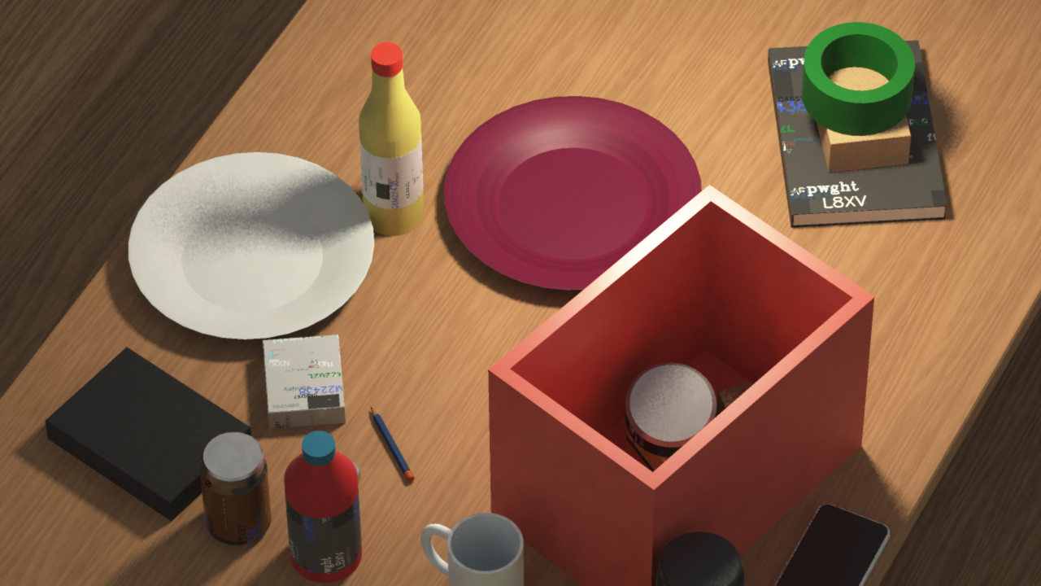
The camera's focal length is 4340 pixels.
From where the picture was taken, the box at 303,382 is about 4.13 metres away.
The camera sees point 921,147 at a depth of 4.33 metres.
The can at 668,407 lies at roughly 4.03 metres from the camera.
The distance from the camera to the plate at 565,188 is 4.32 metres.
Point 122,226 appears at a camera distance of 5.12 metres.
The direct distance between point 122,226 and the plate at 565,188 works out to 0.95 metres.
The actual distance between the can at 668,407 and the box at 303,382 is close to 0.36 metres.
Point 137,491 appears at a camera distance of 4.07 metres.
